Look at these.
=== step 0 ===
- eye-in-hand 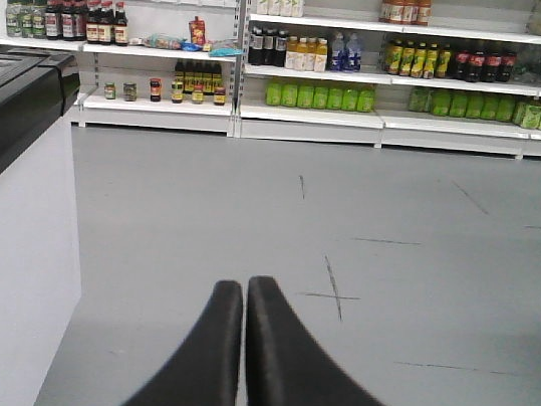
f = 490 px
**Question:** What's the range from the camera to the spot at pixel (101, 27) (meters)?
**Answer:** Roughly 2.83 meters.

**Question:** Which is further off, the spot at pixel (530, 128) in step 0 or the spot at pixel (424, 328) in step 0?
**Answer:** The more distant is the spot at pixel (530, 128) in step 0.

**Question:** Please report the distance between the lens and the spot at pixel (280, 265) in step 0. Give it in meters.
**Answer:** About 1.83 meters.

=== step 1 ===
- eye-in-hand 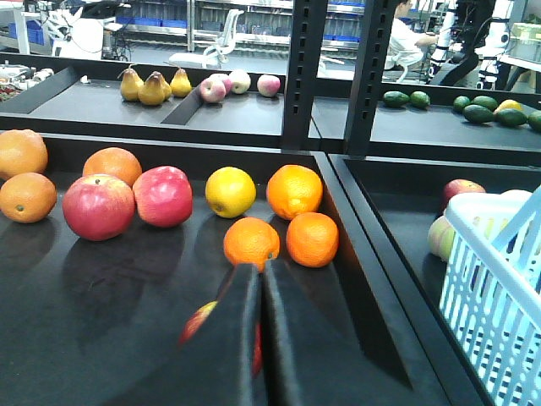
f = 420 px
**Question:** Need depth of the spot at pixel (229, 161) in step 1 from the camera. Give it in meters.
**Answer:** About 0.82 meters.

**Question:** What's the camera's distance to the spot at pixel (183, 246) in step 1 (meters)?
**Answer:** It's about 0.61 meters away.

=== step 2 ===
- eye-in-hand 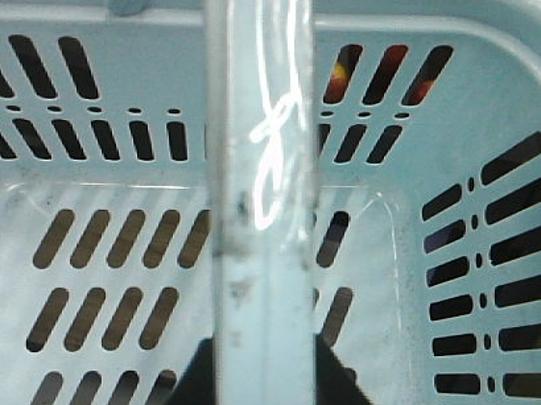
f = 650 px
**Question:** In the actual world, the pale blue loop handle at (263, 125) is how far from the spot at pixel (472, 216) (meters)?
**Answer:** Around 0.21 meters, point to point.

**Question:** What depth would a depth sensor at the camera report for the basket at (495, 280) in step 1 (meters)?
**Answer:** Depth: 0.39 meters.

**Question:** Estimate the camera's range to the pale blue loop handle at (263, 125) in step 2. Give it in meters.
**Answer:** About 0.09 meters from the camera.

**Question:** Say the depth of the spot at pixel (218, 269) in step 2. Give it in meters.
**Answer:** I'd estimate 0.09 meters.

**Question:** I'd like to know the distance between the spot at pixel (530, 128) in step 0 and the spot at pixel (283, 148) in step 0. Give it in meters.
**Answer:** About 1.61 meters apart.

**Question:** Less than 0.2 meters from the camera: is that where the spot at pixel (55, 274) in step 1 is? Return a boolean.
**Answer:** false

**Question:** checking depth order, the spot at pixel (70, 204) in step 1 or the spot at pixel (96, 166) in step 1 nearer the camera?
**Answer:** The spot at pixel (70, 204) in step 1, it seems.

